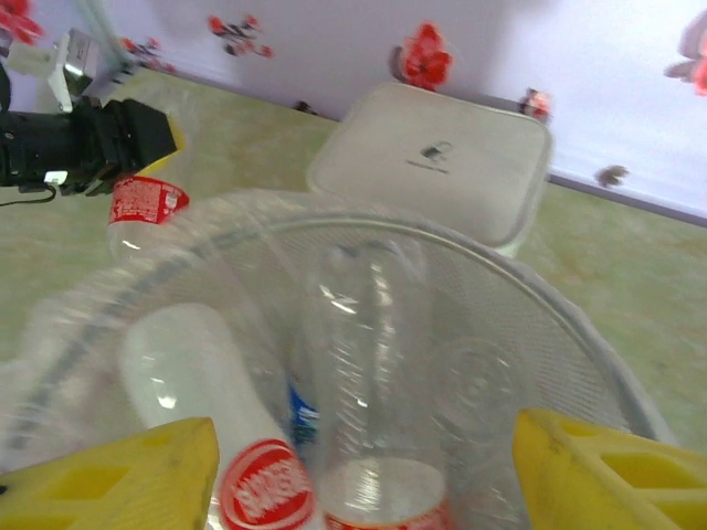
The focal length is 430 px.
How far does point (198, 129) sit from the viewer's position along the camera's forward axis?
27.52 inches

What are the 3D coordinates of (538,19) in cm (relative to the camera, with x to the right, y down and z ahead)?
(20.3, -27.5, 47.5)

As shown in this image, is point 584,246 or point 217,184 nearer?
point 584,246

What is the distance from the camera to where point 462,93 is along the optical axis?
58.5 cm

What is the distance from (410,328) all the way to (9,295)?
0.58m

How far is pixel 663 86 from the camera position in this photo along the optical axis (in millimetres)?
472

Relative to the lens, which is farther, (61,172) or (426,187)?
(426,187)

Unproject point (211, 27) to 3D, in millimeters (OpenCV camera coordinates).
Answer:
(-232, -383, 682)

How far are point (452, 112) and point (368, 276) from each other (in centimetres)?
43.2

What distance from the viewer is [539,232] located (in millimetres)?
561

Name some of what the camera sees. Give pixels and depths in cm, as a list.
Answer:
- plastic bottles (188, 364): 20.0 cm
- white box (442, 155): 51.6 cm

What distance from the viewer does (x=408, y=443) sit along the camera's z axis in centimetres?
19.7

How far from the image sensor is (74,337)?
7.69 inches

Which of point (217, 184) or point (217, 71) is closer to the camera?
point (217, 184)

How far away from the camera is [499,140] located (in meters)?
0.52

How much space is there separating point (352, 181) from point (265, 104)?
325 mm

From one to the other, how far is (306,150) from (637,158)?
0.45 m

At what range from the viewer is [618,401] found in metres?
0.17
